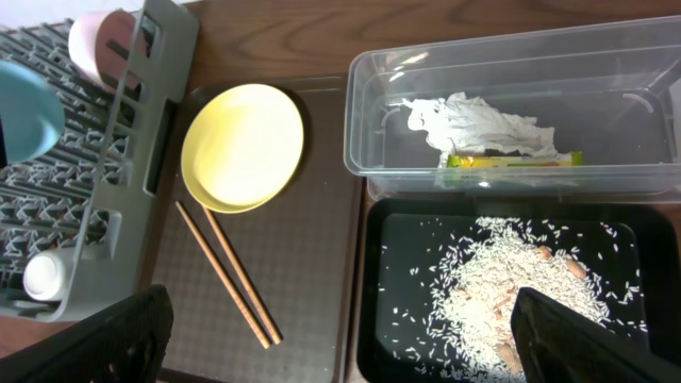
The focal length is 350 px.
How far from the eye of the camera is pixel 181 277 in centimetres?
45.8

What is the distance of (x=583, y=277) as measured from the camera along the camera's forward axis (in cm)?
33.2

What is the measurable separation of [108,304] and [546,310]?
496mm

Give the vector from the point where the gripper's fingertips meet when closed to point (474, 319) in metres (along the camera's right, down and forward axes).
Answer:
(0.139, 0.097, 0.253)

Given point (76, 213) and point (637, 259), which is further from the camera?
point (76, 213)

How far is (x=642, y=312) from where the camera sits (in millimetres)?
313

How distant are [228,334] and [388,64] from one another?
1.199 feet

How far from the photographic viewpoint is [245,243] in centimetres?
44.4

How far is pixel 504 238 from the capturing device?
14.20 inches

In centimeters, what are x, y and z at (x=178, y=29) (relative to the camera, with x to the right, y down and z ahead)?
(-25.0, -25.3, 53.9)

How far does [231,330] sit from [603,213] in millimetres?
428

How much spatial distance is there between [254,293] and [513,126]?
35.1 cm

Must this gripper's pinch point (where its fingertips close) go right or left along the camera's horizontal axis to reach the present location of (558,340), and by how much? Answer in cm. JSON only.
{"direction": "right", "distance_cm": 4.7}

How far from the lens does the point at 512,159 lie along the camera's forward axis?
0.357m

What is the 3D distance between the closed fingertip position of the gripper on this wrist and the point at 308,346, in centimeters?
32.7

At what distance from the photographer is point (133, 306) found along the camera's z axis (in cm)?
8.4

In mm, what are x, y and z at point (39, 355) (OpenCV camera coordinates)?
(-55, 31, 63)

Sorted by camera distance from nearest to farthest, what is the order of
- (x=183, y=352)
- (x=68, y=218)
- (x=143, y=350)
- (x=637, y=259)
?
(x=143, y=350)
(x=637, y=259)
(x=183, y=352)
(x=68, y=218)

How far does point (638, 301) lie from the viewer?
0.315m

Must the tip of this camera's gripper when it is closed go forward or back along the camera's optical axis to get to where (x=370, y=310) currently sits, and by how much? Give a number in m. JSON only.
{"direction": "forward", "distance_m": 0.283}

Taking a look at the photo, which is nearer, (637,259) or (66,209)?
(637,259)

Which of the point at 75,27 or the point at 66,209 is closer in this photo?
the point at 75,27

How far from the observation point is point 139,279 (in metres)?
0.469

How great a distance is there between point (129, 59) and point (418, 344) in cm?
50.5

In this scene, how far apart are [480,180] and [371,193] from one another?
0.425 feet

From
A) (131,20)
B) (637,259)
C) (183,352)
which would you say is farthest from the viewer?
(131,20)

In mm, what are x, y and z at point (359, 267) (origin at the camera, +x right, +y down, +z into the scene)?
(25, 89, 396)
